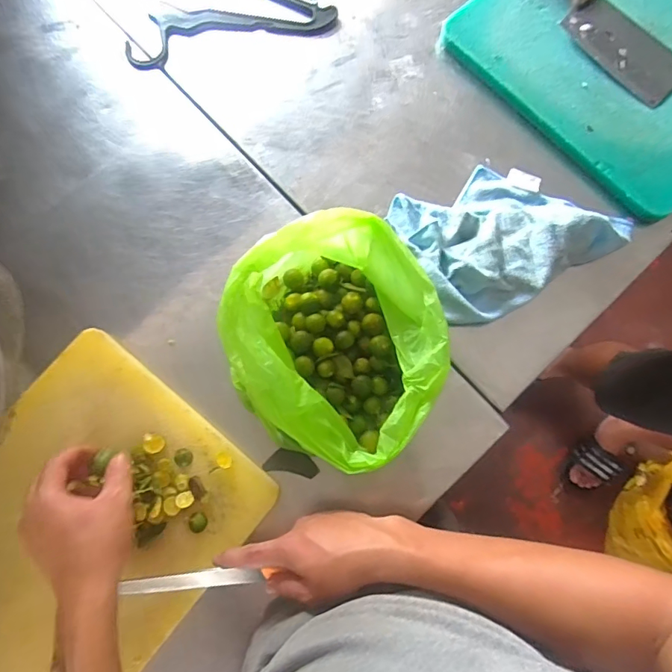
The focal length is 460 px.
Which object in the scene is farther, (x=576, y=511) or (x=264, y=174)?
(x=576, y=511)

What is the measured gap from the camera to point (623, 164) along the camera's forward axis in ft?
1.892

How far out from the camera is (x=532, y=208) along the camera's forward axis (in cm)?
58.5

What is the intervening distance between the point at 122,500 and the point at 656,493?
1.108 metres

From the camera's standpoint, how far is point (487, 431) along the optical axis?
54.1cm

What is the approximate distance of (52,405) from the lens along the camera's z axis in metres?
0.528

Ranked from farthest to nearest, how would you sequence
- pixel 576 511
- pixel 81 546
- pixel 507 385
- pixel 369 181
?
pixel 576 511 > pixel 369 181 > pixel 507 385 > pixel 81 546

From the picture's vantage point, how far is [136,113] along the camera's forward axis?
620 mm

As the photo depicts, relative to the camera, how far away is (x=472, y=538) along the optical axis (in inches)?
15.99

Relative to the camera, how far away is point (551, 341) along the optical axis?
575mm

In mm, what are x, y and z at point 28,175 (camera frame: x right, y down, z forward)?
(-400, -208, 598)

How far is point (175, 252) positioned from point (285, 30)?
356 mm

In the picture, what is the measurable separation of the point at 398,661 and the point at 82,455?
0.332 m

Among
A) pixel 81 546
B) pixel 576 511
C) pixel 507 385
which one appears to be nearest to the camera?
pixel 81 546

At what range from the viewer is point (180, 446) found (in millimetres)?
510

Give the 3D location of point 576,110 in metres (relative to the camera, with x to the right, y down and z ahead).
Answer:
(0.313, -0.292, 0.598)

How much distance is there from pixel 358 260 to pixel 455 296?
0.127 metres

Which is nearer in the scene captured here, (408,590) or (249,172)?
(408,590)

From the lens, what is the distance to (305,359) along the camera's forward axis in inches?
20.08

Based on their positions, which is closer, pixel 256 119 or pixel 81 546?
pixel 81 546

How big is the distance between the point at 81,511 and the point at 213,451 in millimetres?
149

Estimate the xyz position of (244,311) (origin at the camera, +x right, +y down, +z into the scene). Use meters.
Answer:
(-0.091, -0.024, 0.460)

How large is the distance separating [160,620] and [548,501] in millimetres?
1086
